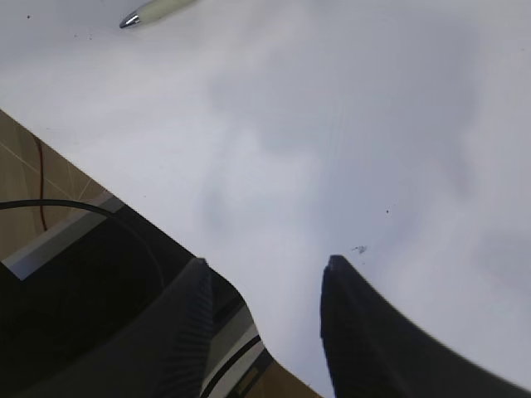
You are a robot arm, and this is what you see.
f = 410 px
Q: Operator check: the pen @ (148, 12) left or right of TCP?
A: Left
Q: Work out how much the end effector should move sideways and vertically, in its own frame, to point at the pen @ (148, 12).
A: Left 2.9 in; up 2.5 in
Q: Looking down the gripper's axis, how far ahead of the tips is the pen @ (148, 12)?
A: About 7.9 in
